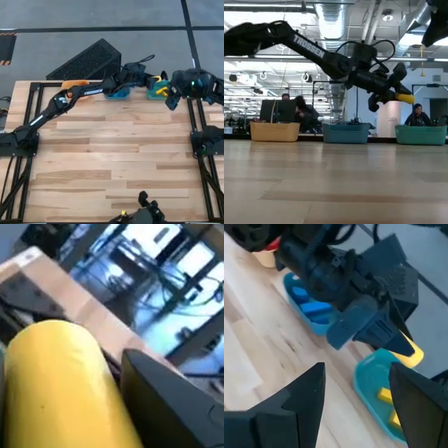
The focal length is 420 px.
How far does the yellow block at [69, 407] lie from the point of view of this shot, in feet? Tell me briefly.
Seen from the camera, the yellow block at [69, 407] lies at a depth of 0.3 ft.
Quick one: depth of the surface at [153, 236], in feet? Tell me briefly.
From the lens, the surface at [153, 236] is about 10.2 ft away.
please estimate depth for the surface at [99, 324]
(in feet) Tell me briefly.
From the viewpoint of this photo, the surface at [99, 324] is 1.6 ft away.
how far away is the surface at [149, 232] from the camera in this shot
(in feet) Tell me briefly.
The z-distance from the camera to the surface at [149, 232] is 10.1 ft.
